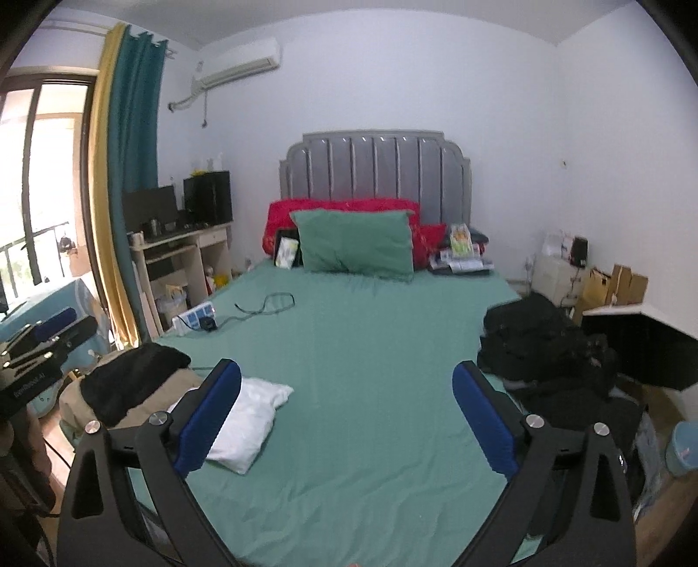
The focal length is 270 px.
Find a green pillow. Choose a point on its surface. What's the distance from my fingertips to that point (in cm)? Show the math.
Where the fingertips would meet: pixel (350, 363), depth ~ 12.9 cm
Green pillow: pixel (338, 240), depth ~ 140.7 cm
Forward = object depth - fingertip depth = 140.7 - 12.9 = 127.8 cm
Right of the fingertips ~ -5.6 cm
Down from the fingertips ~ -29.1 cm
Distance = sqrt(forward**2 + right**2 + down**2) = sqrt(127.8**2 + (-5.6)**2 + (-29.1)**2) = 131.2 cm
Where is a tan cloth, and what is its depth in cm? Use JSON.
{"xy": [175, 386], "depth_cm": 52.7}
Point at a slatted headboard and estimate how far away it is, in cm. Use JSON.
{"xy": [418, 166], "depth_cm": 176.2}
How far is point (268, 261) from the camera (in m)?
1.70
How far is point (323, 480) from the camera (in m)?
0.39
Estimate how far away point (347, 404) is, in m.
0.58
